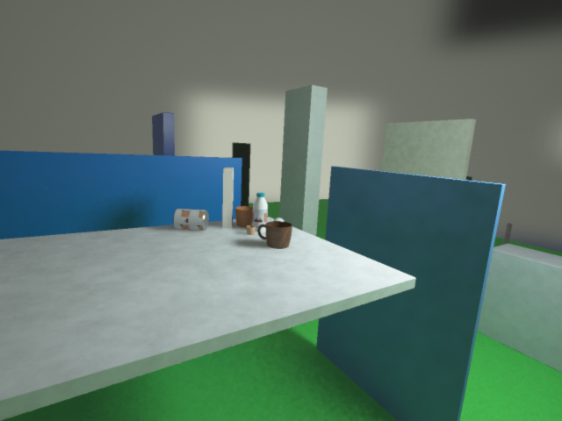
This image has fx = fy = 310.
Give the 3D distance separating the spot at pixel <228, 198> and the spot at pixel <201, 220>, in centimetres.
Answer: 13.3 cm
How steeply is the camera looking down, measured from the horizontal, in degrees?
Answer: 11 degrees
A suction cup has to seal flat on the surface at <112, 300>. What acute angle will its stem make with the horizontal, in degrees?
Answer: 90 degrees
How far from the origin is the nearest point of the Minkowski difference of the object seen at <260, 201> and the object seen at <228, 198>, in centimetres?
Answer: 7.8 cm
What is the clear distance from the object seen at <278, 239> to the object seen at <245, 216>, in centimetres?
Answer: 17.9 cm
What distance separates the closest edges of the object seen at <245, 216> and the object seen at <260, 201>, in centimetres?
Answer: 1.5 cm
